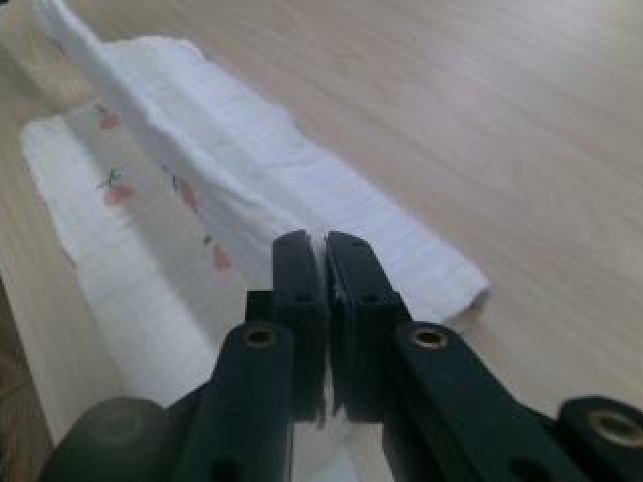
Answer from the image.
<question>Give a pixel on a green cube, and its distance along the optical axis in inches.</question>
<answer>not in frame</answer>
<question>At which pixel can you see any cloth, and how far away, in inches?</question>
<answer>x=185, y=189, 7 inches</answer>
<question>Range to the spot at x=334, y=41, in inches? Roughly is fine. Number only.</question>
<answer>13</answer>
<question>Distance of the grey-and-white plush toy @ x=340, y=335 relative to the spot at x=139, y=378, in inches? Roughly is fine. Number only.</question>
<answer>grey-and-white plush toy not found</answer>
